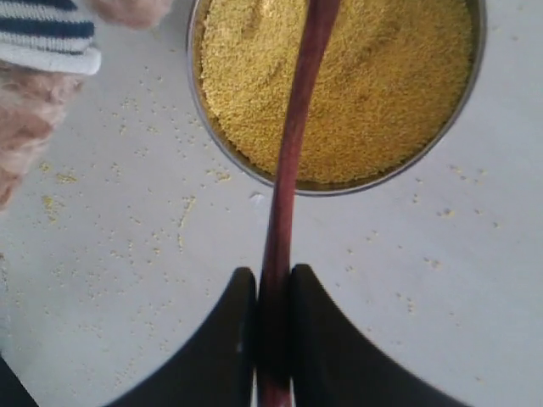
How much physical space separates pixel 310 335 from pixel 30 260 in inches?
14.38

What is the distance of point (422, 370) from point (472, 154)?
4.93 inches

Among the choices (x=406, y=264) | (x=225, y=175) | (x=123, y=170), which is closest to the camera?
(x=406, y=264)

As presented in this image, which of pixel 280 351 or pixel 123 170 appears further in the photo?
pixel 123 170

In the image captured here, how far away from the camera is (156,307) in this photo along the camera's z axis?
0.319m

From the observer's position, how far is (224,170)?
28.8 cm

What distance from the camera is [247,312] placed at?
94mm

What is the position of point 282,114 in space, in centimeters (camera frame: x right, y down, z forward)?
(0.7, -3.8, 22.0)

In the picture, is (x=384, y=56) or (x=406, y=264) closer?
(x=384, y=56)

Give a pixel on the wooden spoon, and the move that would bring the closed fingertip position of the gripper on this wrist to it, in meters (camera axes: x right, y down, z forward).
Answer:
(293, 144), offset (0.005, -0.045, -0.010)

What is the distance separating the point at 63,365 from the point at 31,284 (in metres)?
0.076

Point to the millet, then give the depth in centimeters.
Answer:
[382,85], 20.4 centimeters

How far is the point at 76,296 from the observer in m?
0.354

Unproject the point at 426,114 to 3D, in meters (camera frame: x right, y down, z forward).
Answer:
(0.073, -0.033, 0.195)

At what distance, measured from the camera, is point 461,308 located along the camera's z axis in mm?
231

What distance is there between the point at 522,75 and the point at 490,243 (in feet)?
0.290

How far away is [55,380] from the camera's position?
1.222ft

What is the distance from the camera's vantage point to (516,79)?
0.216 m

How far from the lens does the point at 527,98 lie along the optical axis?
0.215 meters
